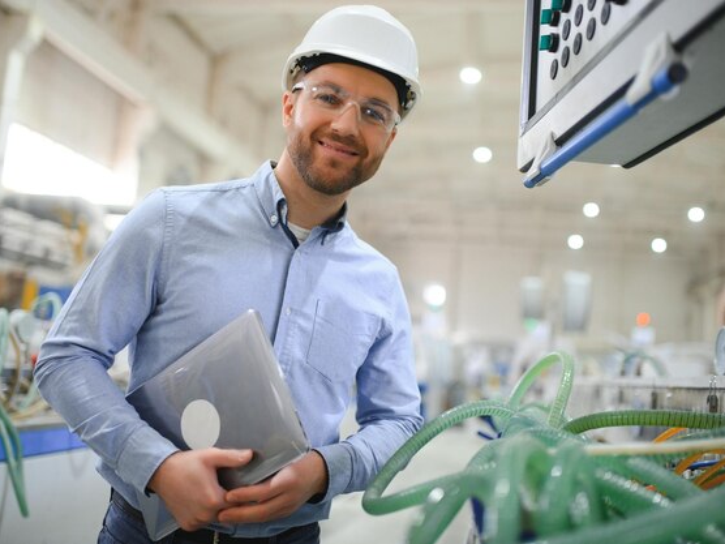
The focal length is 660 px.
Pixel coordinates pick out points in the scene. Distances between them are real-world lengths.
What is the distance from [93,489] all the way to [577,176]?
9012 mm

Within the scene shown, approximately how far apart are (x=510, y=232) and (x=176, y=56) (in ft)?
26.2

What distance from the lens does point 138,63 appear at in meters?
6.05

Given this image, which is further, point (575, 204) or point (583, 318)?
point (575, 204)

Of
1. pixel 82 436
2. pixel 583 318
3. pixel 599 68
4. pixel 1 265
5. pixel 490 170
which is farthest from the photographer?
pixel 490 170

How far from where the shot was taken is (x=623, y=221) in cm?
1155

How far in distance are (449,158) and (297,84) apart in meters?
9.50

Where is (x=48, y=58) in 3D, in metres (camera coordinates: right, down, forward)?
(-2.66, -1.81, 5.59)

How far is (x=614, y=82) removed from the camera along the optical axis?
0.64 meters

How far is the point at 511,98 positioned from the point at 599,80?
8.22m

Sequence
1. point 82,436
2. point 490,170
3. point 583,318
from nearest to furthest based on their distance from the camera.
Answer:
point 82,436 → point 583,318 → point 490,170

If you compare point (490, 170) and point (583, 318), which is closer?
point (583, 318)

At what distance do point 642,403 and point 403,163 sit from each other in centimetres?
850

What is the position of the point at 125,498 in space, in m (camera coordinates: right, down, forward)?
(-0.37, 0.36, 1.03)

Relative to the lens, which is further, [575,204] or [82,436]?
[575,204]

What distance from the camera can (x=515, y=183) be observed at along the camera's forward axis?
10.9 meters

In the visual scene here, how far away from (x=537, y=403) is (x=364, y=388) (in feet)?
1.10

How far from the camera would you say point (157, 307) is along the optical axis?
1.04 m

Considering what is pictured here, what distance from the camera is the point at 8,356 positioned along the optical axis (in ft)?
8.69

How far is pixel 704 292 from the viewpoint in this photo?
12201 mm

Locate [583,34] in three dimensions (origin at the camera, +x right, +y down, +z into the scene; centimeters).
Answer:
(25, -27, 74)

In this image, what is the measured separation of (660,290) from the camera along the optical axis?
12790 millimetres

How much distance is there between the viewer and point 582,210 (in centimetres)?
1095
